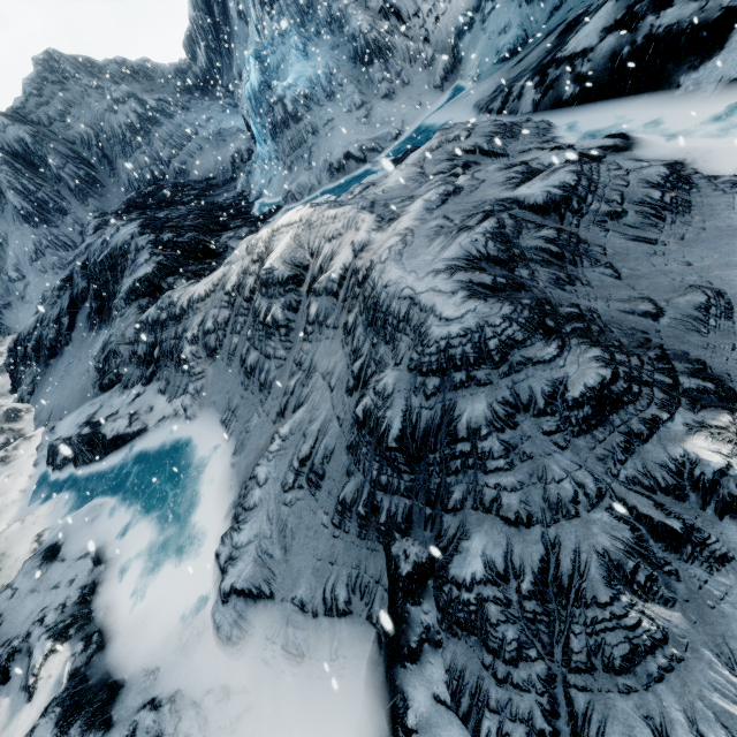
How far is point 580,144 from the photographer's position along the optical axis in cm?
576

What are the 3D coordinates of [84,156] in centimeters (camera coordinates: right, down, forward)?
(-1980, -1482, 2570)

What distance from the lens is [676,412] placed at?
2.35m

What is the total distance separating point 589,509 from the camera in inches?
89.9

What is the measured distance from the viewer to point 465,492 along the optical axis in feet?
8.80

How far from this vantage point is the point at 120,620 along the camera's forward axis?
4.83m

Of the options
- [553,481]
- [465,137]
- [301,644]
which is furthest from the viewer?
[465,137]

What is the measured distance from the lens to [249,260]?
7.41 meters

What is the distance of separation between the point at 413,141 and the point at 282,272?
8.45 meters

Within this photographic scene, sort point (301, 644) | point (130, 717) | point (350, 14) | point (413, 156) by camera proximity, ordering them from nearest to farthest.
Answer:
point (301, 644)
point (130, 717)
point (413, 156)
point (350, 14)

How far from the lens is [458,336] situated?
111 inches

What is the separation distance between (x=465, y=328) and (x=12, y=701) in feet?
23.1

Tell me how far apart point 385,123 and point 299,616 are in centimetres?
1399

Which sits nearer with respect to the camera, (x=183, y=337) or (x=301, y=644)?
(x=301, y=644)

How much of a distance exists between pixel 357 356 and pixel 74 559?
610 centimetres

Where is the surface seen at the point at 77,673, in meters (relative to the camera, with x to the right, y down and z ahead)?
(-3.41, 3.57, 4.32)

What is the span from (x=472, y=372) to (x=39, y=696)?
20.5 feet

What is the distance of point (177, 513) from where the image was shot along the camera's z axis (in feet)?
19.7

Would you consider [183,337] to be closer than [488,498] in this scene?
No

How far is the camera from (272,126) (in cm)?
1518

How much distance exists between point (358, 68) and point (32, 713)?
17331 mm

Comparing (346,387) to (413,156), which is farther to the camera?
(413,156)

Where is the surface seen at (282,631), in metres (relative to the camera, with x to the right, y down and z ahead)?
(-0.82, 2.53, 3.54)
